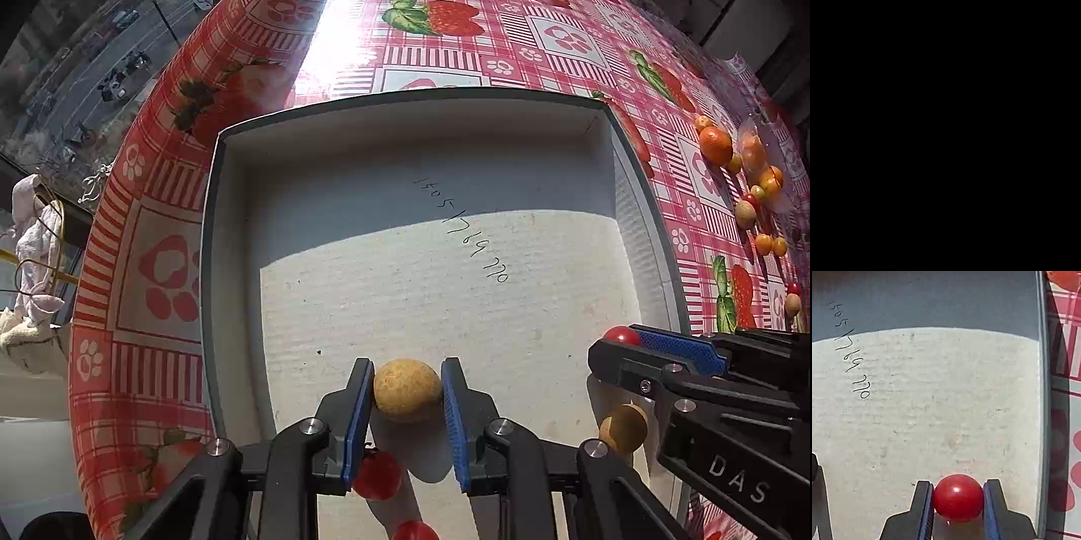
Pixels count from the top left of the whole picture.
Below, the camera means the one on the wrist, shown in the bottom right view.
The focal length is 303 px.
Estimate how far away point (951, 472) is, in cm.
13.2
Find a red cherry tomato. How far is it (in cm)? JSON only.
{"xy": [959, 498], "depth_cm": 11.0}
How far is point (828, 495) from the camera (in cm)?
14.9
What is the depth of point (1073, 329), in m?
0.12
